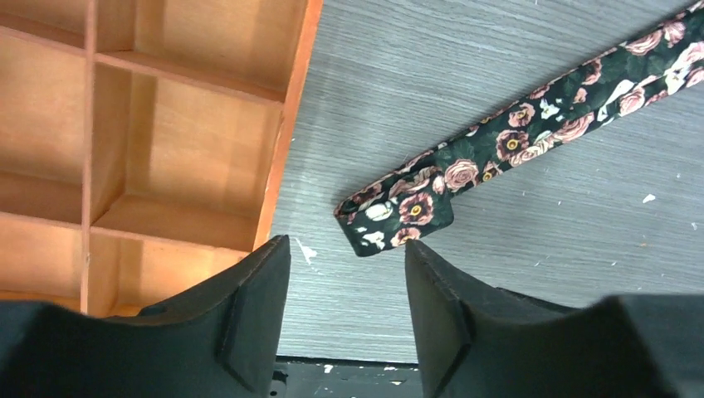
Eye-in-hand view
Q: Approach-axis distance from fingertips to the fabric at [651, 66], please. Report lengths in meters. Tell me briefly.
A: About 0.132 metres along the axis.
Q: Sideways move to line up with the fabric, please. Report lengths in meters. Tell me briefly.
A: Something like 0.196 metres to the right.
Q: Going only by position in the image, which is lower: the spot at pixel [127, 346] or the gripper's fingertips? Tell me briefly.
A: In the image, the spot at pixel [127, 346] appears lower than the gripper's fingertips.
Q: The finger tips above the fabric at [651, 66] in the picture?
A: No.
